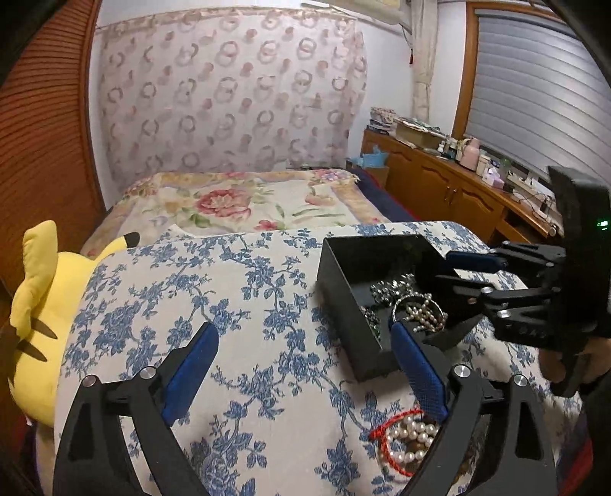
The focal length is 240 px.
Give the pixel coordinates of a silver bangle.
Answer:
(418,311)

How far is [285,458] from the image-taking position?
0.120 meters

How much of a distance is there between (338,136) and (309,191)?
1.155 meters

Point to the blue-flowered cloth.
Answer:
(228, 289)

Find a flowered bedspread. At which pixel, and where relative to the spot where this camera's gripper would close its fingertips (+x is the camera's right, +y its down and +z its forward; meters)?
[237,202], offset (-0.303, -0.294, 0.869)

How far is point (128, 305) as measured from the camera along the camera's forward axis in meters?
0.200

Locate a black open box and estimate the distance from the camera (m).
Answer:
[343,305], 0.191 m

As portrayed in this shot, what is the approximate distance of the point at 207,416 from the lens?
13.7 centimetres

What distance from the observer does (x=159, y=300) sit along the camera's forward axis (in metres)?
0.214

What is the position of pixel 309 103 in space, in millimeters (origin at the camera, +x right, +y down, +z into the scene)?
(36, -1339, 1691)

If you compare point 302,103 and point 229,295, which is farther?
point 302,103

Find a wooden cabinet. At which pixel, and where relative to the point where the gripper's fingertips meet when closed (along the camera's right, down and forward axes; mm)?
(438,187), offset (910, -528, 1231)

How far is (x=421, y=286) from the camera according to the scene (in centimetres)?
26.4

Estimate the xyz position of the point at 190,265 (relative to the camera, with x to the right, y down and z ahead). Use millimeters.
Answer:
(-139, 7, 261)

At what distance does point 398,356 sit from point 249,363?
0.419 feet

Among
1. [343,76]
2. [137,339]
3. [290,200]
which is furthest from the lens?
[343,76]

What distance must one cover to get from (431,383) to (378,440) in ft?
0.380

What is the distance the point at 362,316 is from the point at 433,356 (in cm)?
8.4

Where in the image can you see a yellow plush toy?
[34, 305]

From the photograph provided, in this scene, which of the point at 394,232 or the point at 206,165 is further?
the point at 206,165

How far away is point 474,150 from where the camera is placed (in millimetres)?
1204

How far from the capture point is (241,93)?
1478 millimetres

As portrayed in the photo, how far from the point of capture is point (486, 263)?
165mm
